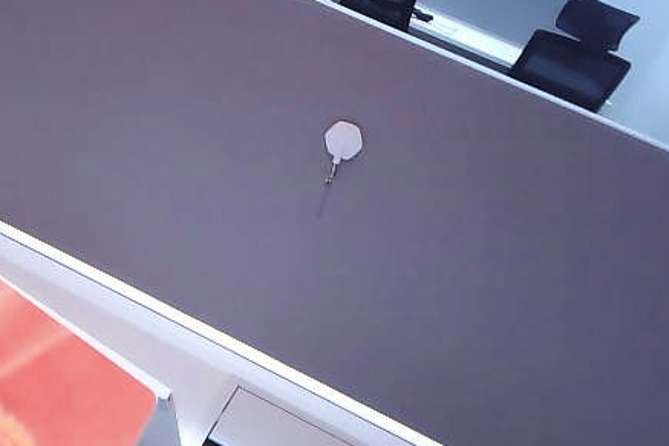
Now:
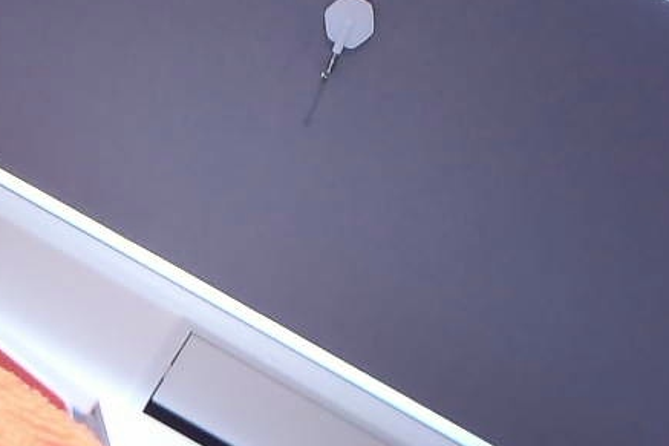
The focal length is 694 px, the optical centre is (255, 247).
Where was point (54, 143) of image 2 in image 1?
[126, 241]
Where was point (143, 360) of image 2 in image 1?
[201, 408]
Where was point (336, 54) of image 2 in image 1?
[335, 164]
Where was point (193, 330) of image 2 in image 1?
[240, 384]
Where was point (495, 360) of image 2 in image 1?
[489, 398]
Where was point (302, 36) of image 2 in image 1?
[309, 152]
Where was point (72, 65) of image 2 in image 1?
[139, 182]
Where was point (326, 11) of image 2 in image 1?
[326, 134]
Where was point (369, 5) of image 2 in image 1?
[357, 128]
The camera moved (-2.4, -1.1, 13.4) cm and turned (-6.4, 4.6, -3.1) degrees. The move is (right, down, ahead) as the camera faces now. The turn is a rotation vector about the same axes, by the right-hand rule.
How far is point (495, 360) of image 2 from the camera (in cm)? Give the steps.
In image 1: (489, 398)
Lens distortion: small
Without the rotation = (489, 398) rotated by (6.4, -4.6, 3.1) degrees = (419, 326)
Disparity in x = 419 - 495 = -76 px
Pixels from centre = 419 - 255 = 164 px
Depth = (focal length * move right - pixels from centre * move ahead) / disparity = (694 * (-2.4) - 164 * 13.4) / (-76) = (-1665.6 - 2197.6) / (-76) = -3863.2 / (-76) = 50.8 cm
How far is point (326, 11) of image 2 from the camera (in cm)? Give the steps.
In image 1: (326, 134)
Lens distortion: small
Without the rotation = (326, 134) rotated by (6.4, -4.6, 3.1) degrees = (279, 56)
Disparity in x = 279 - 326 = -47 px
Pixels from centre = 279 - 255 = 24 px
Depth = (focal length * move right - pixels from centre * move ahead) / disparity = (694 * (-2.4) - 24 * 13.4) / (-47) = (-1665.6 - 321.6) / (-47) = -1987.2 / (-47) = 42.3 cm
